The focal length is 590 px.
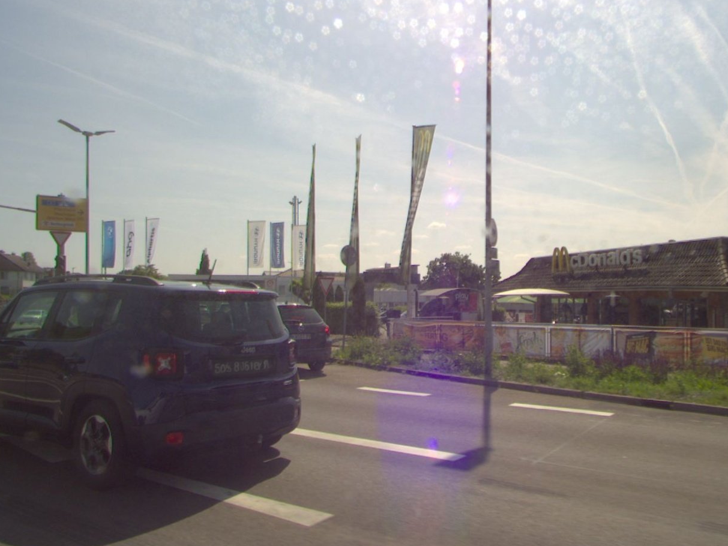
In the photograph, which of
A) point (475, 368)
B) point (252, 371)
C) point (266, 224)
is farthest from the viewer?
point (266, 224)

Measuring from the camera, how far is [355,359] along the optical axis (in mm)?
15039

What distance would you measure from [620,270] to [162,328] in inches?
900

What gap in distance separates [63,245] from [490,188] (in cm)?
2276

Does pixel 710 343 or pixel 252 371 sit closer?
pixel 252 371

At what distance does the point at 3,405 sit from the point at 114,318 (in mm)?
1529

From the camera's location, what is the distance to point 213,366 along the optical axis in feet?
14.9

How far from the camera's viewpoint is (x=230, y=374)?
4.67 meters

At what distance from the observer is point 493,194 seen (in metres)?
12.6

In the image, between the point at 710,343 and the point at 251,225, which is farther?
the point at 251,225

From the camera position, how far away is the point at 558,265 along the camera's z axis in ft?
92.4

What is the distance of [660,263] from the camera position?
22.1m

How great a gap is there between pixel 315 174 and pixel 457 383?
2017 cm

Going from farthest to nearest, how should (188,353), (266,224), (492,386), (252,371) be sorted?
(266,224) > (492,386) > (252,371) > (188,353)

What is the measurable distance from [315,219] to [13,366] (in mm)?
24621

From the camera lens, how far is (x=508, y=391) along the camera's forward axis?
1000 cm

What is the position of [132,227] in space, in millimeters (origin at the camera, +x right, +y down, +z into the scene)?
(-18002, -3394, 49084)

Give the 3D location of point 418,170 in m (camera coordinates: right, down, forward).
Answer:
(2.43, -4.27, 25.58)

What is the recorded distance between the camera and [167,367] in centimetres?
448

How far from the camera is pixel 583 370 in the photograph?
36.5 feet

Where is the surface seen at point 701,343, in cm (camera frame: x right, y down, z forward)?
(905, 181, 1479)

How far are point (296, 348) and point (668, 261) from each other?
20.7 meters

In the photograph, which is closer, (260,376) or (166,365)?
(166,365)
